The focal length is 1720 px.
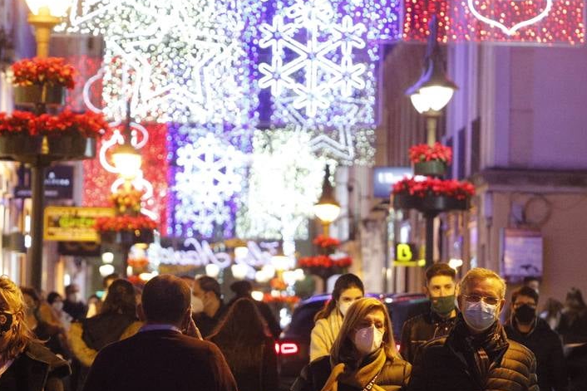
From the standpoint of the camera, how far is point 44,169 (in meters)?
17.7

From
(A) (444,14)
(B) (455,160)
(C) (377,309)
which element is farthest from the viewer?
(B) (455,160)

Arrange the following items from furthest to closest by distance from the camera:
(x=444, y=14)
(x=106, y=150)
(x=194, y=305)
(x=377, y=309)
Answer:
(x=106, y=150) > (x=444, y=14) > (x=194, y=305) > (x=377, y=309)

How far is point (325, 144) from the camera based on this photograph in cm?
4528

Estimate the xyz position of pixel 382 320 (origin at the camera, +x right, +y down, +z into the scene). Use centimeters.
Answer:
(44, 62, 860)

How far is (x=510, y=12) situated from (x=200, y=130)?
1331 inches

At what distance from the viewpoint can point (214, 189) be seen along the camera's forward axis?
56504 millimetres

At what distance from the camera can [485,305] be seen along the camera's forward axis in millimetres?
8211

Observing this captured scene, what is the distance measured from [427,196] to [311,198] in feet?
142

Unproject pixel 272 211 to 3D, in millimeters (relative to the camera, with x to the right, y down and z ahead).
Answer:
(-857, 638, 69591)

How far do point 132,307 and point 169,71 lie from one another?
1324 centimetres

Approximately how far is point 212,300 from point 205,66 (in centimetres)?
1003

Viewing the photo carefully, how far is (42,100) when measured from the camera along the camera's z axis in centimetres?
1718

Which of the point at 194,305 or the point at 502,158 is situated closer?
the point at 194,305

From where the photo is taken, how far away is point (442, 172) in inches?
1095

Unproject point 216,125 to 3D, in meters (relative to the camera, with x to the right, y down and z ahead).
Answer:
(-2.41, -2.19, 53.86)

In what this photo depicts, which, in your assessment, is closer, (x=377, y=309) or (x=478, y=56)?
(x=377, y=309)

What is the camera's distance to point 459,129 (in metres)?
48.5

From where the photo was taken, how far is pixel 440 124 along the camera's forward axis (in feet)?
179

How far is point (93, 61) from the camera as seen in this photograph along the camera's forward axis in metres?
30.2

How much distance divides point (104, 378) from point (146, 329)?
1.04ft

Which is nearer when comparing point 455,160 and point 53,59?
point 53,59

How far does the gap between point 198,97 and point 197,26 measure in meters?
2.36
